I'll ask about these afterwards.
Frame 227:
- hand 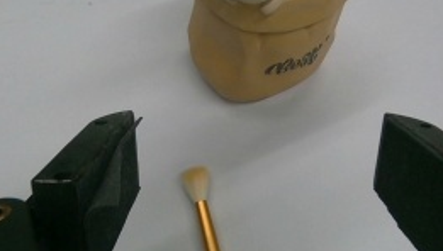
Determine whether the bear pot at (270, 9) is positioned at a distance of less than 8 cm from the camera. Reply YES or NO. NO.
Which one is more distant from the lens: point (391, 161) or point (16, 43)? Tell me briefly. Seen from the camera, of point (391, 161) and point (16, 43) the further one is point (16, 43).
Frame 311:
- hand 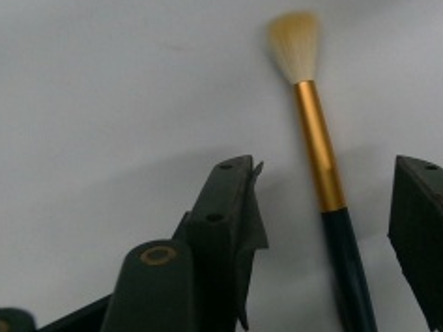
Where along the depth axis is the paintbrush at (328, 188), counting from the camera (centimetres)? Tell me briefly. The depth of the paintbrush at (328, 188) is 10.7 cm.
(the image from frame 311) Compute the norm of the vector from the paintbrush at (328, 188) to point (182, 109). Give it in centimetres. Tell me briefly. The distance separating the paintbrush at (328, 188) and point (182, 109) is roughly 4.6 cm.
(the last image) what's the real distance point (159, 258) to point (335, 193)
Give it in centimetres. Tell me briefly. The Euclidean distance from point (159, 258) to point (335, 193) measures 5.5 cm.
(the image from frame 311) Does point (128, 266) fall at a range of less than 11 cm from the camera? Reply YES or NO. YES.
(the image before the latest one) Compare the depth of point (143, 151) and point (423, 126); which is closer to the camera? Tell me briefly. Between point (143, 151) and point (423, 126), the one more in the foreground is point (423, 126).
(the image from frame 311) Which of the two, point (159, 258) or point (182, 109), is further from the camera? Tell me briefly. Of point (159, 258) and point (182, 109), the one sitting further away is point (182, 109).
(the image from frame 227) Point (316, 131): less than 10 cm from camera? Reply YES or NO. NO.
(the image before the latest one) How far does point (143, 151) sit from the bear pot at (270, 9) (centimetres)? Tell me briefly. Measured in 3D, the distance from the bear pot at (270, 9) to point (143, 151) is 10.3 cm.
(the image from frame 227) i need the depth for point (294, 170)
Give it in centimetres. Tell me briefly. The camera is separated from point (294, 170) by 20.1 cm.
